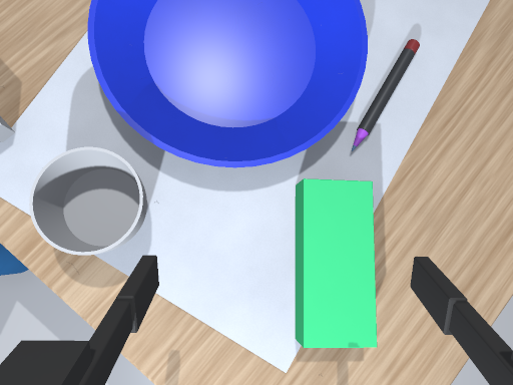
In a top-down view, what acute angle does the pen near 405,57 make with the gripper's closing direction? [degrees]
59 deg
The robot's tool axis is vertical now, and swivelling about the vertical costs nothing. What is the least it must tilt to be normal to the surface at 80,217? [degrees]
0 deg
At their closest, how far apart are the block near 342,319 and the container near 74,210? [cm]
8.9 cm
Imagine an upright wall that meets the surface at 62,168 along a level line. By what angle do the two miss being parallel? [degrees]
4 deg
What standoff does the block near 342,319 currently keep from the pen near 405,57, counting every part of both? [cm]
2.3 cm
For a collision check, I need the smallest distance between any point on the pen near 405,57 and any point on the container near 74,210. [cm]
13.1 cm
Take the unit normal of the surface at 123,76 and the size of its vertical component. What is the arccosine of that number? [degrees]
33 deg
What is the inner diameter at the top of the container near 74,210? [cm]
5.3 cm
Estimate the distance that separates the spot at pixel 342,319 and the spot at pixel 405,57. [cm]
17.6 cm
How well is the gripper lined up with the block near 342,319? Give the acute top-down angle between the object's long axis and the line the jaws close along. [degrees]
89 deg
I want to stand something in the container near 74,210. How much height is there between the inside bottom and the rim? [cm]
3.2 cm
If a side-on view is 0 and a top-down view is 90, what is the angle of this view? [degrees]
79 deg
